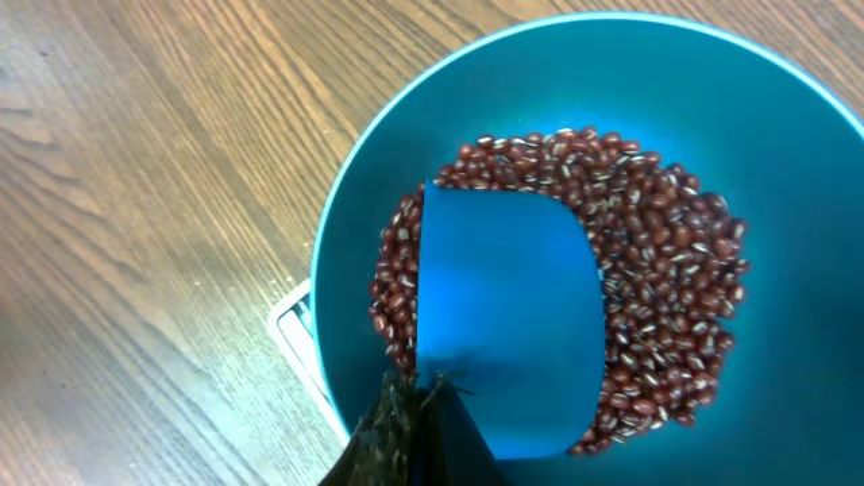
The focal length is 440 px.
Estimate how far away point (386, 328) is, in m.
0.172
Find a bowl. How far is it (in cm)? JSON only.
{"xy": [652, 76], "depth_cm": 13.8}
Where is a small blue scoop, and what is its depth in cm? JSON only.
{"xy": [510, 299], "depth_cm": 11.0}
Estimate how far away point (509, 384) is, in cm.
10.8
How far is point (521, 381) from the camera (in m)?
0.108
